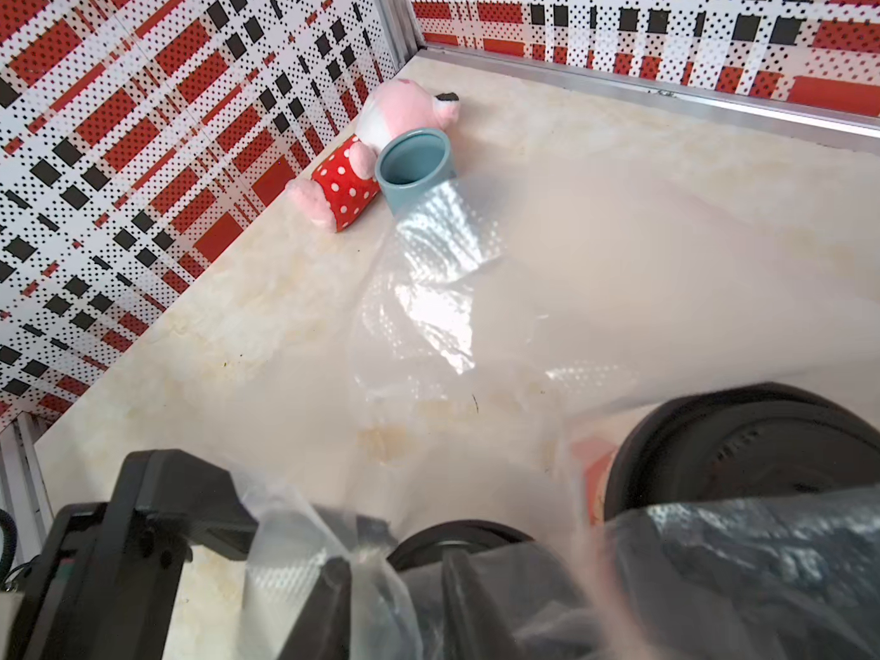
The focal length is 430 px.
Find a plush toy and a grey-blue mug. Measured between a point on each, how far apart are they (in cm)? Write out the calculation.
Plush toy: at (334, 195), depth: about 45.1 cm
Grey-blue mug: at (414, 164), depth: about 43.9 cm
Difference across the image: about 8.9 cm
Depth difference = 45.1 - 43.9 = 1.2 cm
Straight-line distance = sqrt(difference across the image^2 + depth difference^2) = sqrt(8.9^2 + 1.2^2) = 9.0 cm
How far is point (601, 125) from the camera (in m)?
0.44
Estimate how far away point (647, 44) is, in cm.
46.1
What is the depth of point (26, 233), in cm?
47.6
